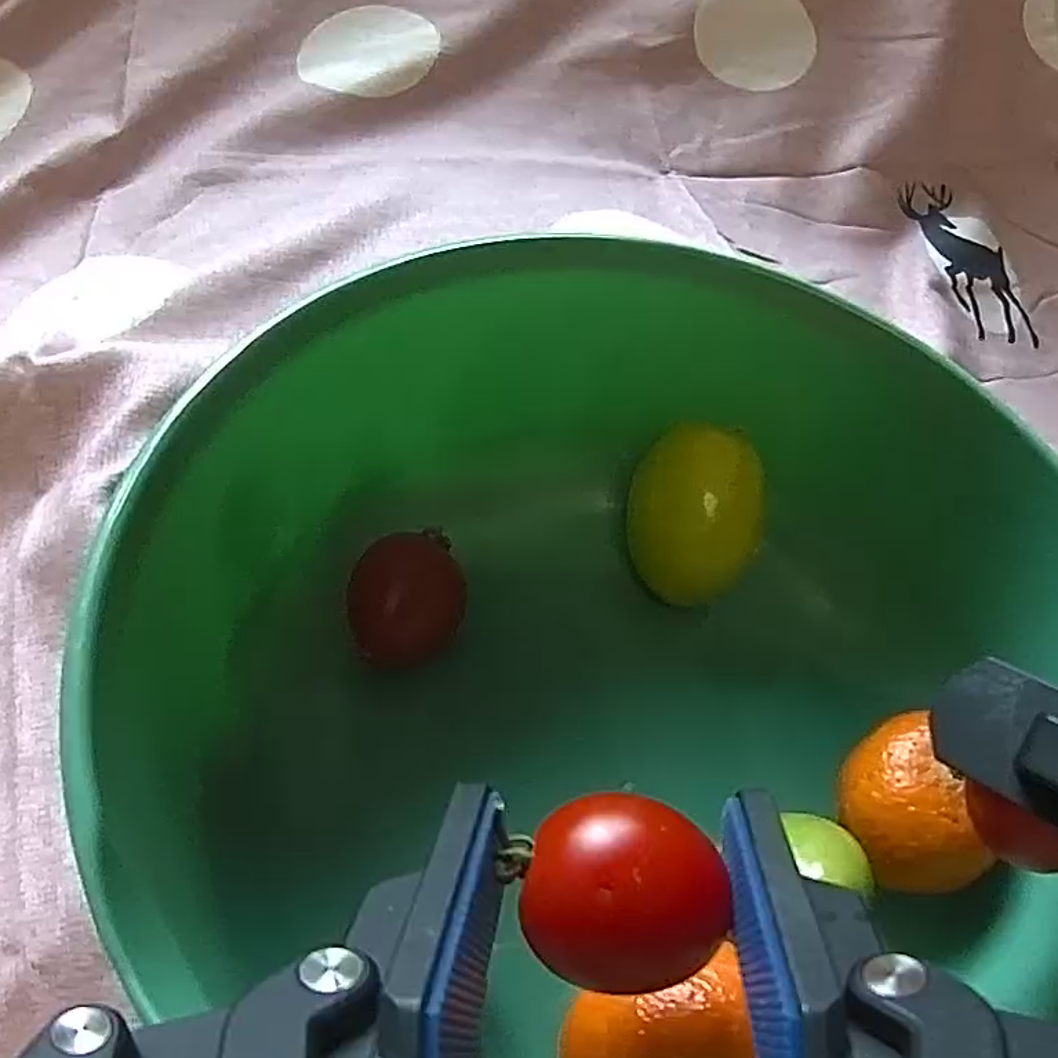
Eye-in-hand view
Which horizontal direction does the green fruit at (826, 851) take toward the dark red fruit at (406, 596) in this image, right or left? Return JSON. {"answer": "left"}
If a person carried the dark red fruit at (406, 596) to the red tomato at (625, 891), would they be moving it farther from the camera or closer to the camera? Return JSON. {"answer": "closer"}
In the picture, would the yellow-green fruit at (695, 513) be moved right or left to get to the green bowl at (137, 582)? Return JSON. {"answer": "left"}
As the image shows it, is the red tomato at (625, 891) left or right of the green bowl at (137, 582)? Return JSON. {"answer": "right"}
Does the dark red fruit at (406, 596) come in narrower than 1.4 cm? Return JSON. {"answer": false}
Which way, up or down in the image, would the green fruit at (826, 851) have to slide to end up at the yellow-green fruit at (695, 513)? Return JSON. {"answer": "up"}
